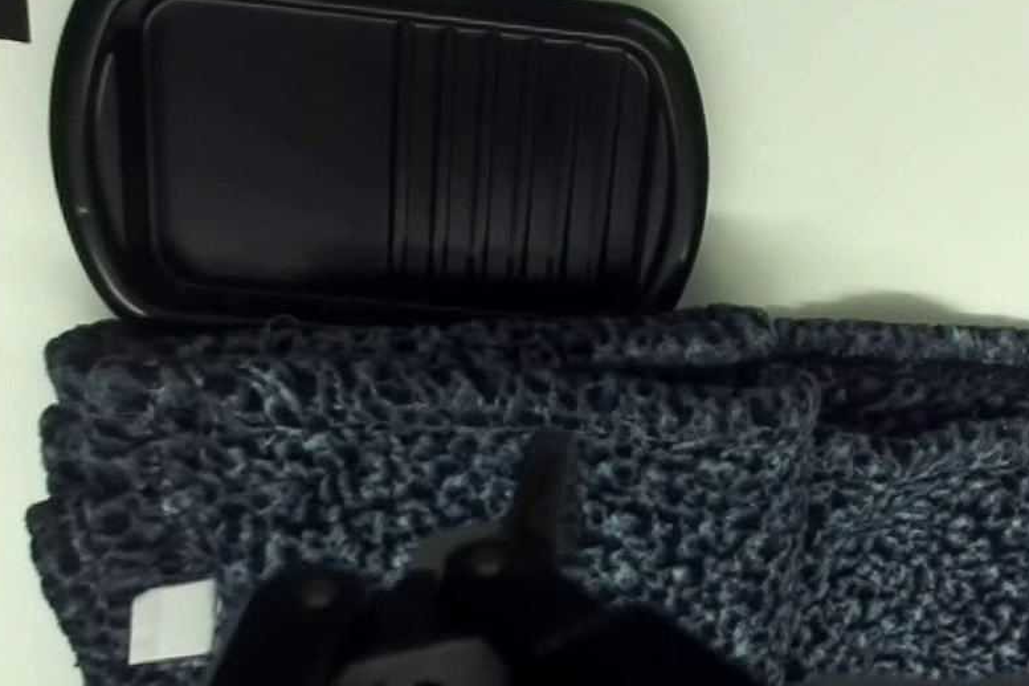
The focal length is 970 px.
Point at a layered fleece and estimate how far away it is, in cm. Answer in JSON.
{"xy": [668, 495], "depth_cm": 39.6}
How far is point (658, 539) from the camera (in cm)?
40.4
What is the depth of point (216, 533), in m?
0.390
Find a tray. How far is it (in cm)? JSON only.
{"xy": [298, 139], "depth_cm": 42.0}
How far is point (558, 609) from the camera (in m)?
0.105
